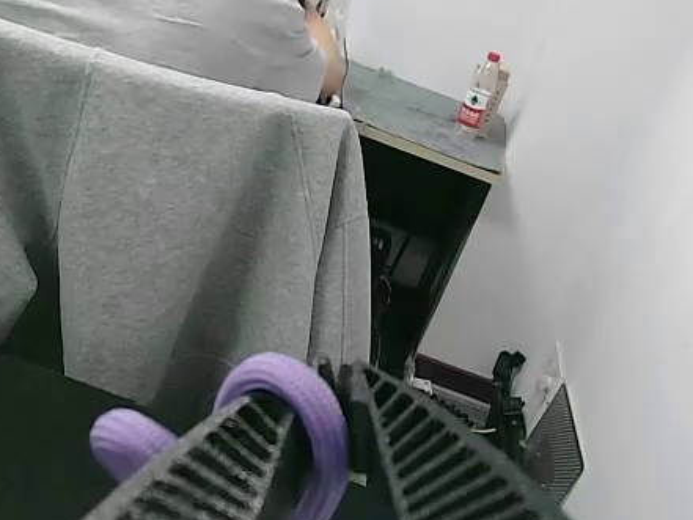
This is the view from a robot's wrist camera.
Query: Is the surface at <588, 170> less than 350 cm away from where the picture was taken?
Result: Yes.
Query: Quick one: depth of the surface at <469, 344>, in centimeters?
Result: Approx. 210 cm.
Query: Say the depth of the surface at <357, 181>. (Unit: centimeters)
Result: Approx. 80 cm.
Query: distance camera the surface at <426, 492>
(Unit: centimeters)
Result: Approx. 10 cm.
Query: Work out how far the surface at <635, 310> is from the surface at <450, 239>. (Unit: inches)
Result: Approx. 31 in.
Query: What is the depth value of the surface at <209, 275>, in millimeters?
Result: Approx. 783 mm.
